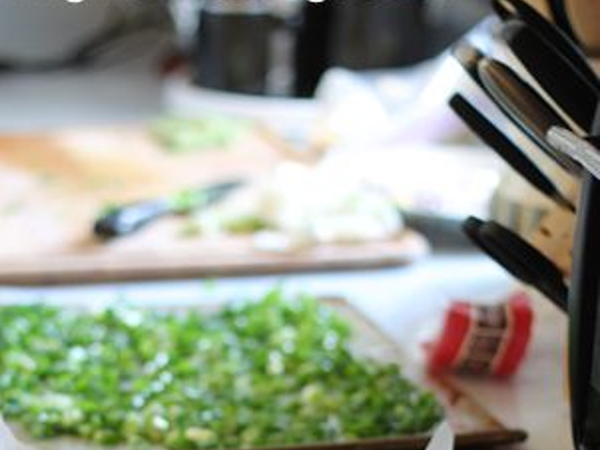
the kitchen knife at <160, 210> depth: 2.511 meters.
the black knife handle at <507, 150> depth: 1.961 meters.
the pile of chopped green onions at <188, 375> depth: 2.146 meters.
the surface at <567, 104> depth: 1.874 meters.
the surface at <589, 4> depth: 1.953 meters.
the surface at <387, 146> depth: 2.656 meters.
